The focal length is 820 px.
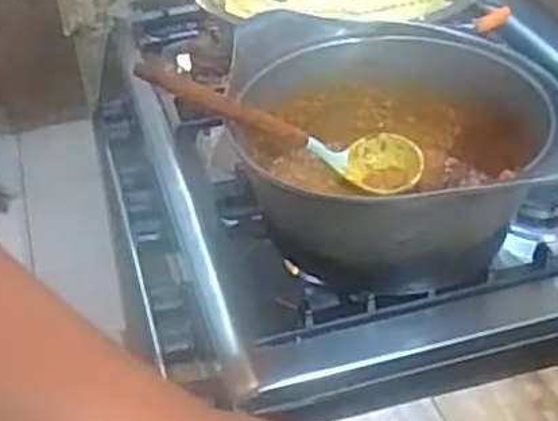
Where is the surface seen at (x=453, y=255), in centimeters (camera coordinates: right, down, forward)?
(15.2, 4.0, 72.5)

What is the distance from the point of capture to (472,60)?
852 mm

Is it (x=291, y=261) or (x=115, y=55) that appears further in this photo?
(x=115, y=55)

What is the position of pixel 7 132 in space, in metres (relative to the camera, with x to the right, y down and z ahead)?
(-0.843, -0.241, 2.528)

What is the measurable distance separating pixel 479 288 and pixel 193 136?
412mm

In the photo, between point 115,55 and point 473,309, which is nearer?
point 473,309

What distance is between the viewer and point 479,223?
68.5cm

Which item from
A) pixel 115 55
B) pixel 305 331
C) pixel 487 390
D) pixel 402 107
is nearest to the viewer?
pixel 487 390

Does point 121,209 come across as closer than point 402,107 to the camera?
No

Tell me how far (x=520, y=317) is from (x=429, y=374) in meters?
0.099

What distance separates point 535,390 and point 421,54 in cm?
39.1

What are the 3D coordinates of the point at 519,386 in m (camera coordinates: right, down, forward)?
(0.181, 0.133, 0.625)

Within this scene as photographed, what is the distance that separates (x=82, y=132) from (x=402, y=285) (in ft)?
6.277

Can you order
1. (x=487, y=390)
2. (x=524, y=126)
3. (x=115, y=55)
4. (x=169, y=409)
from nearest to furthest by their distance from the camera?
1. (x=169, y=409)
2. (x=487, y=390)
3. (x=524, y=126)
4. (x=115, y=55)

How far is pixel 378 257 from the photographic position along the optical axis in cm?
70.8

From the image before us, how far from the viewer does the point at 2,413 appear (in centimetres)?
36.9

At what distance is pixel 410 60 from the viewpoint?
0.879 m

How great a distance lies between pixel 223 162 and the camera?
0.971 meters

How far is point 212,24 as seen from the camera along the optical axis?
3.911 feet

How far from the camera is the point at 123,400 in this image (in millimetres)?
364

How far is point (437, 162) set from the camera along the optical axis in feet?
2.914

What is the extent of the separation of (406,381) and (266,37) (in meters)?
0.385

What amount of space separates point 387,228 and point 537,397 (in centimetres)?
17.0
